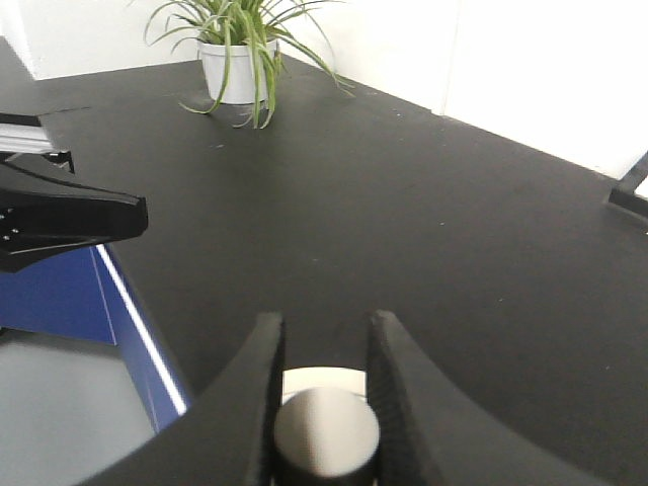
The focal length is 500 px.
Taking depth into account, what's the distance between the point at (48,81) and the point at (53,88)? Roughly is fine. My estimate is 0.07m.
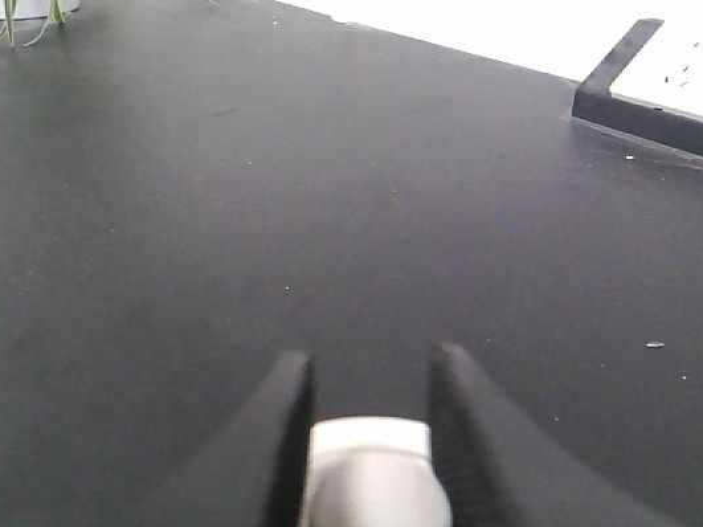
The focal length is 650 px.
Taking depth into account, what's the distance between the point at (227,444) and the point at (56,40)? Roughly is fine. My estimate is 0.83m.
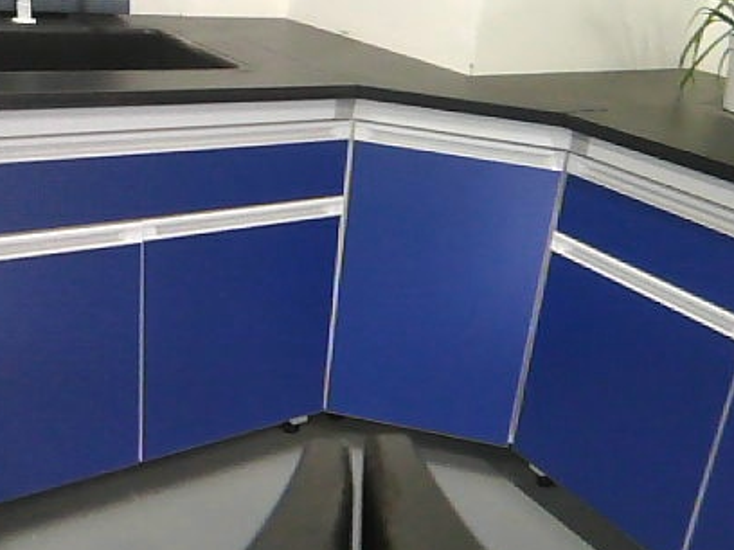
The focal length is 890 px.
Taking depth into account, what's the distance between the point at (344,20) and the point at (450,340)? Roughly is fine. My estimate is 0.77m.
